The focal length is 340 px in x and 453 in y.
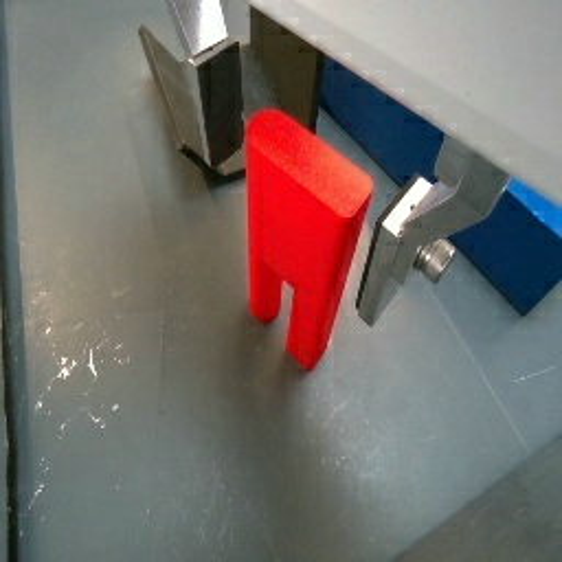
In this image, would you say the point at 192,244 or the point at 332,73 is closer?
the point at 192,244

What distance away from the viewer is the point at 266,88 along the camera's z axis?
0.297 meters

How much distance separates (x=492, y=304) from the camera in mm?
224

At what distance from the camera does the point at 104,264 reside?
0.223 m

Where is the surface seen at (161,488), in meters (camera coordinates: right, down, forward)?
(-0.057, 0.078, 0.170)

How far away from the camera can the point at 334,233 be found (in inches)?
4.81

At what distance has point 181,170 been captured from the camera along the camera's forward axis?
10.33 inches

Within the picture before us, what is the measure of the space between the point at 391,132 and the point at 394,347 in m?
0.121

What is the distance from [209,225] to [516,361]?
20.8 centimetres

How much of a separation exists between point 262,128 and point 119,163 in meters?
0.174

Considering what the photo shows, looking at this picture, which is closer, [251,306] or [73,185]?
[251,306]

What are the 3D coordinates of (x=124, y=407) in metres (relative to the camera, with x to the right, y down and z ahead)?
(-0.082, 0.052, 0.186)

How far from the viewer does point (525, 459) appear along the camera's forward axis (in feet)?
0.601

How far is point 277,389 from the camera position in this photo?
0.635 feet

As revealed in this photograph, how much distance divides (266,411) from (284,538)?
47mm

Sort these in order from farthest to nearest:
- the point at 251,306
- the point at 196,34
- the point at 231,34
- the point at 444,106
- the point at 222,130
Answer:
the point at 231,34, the point at 251,306, the point at 222,130, the point at 196,34, the point at 444,106

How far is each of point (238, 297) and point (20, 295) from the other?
0.135 meters

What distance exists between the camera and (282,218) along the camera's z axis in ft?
0.456

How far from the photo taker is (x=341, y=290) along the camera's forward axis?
15.8 centimetres

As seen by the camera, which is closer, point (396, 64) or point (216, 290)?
point (396, 64)

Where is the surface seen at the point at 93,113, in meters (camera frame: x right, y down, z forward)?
(-0.153, -0.106, 0.286)

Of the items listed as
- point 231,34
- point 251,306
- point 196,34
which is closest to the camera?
point 196,34

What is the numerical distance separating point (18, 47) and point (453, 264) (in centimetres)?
40.7
